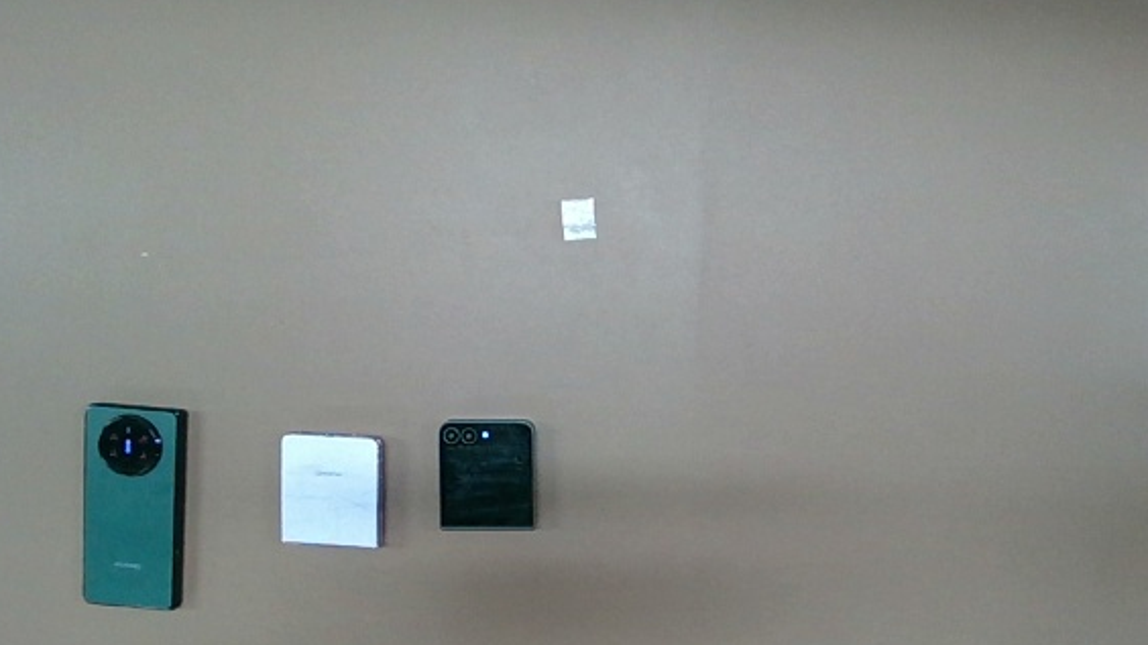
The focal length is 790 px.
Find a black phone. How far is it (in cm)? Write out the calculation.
Pixel: (485, 454)
Endpoints: (487, 420), (487, 528)
Apparent span = 528 − 420 = 108 px
Real span ≈ 8.4 cm
Distance = focal length × real span ÷ apparent span = 790 × 8.4 ÷ 108 = 61.4 cm
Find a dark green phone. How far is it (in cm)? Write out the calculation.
Pixel: (133, 440)
Endpoints: (131, 604), (136, 407)
Apparent span = √((136 − 131)² + (604 − 407)²) = 197 px
Real span ≈ 15.5 cm
Distance = focal length × real span ÷ apparent span = 790 × 15.5 ÷ 197 = 62.2 cm
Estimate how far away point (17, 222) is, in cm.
58.1
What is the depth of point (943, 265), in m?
0.596
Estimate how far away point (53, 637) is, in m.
0.616
